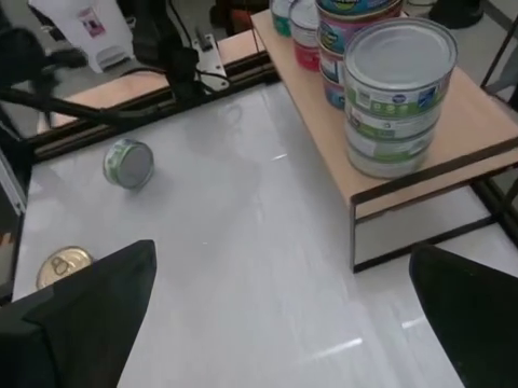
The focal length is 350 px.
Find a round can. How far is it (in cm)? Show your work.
Position in the image: (399, 58)
Opposite edges: (345, 68), (452, 68)
Apparent size = 452 - 345 = 107 px
Actual size ≈ 7.8 cm
Depth = focal length × actual size / apparent size = 350 × 7.8 / 107 = 25.5 cm
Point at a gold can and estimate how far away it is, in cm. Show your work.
Position in the image: (71, 258)
Opposite edges: (38, 275), (85, 252)
Apparent size = √((85 - 38)² + (275 - 252)²) = 52 px
Actual size ≈ 7.8 cm
Depth = focal length × actual size / apparent size = 350 × 7.8 / 52 = 52.5 cm
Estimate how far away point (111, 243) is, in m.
0.575
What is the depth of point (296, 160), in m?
0.584
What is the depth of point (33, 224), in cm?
63.3
